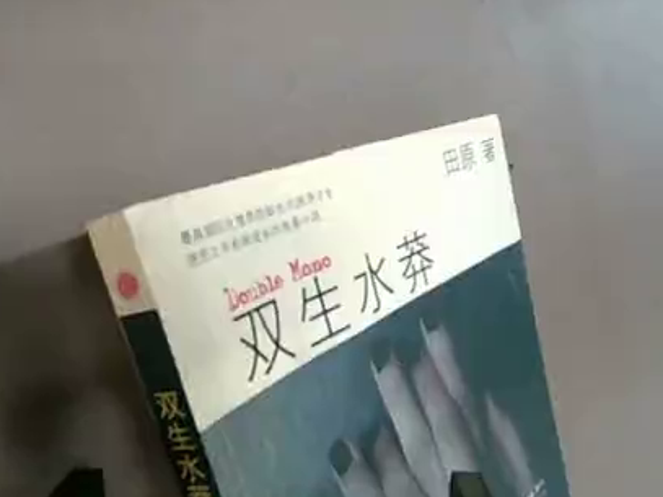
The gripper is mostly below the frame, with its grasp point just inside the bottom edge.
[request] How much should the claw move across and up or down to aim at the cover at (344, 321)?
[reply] Approximately 1.6 centimetres to the right and 3.6 centimetres up.
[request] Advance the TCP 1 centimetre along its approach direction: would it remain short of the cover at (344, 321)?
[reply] yes
